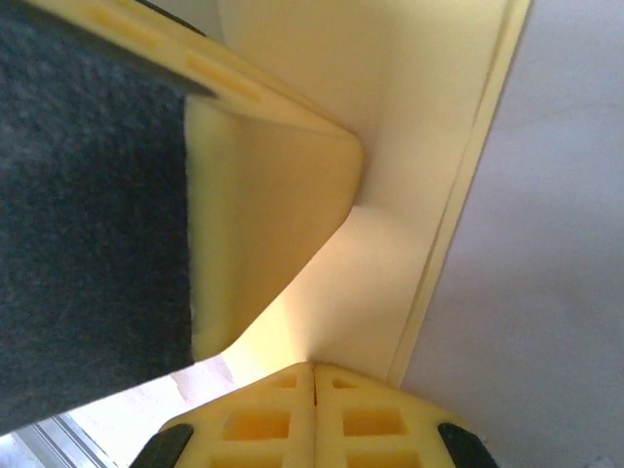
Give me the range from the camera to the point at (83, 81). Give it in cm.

2.8 cm

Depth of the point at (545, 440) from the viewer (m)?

0.068 m

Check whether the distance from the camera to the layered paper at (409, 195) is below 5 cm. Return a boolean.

false

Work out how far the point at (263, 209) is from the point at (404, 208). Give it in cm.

3.4 cm

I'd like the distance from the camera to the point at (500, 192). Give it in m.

0.060 m

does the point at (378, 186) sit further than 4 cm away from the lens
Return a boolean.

true

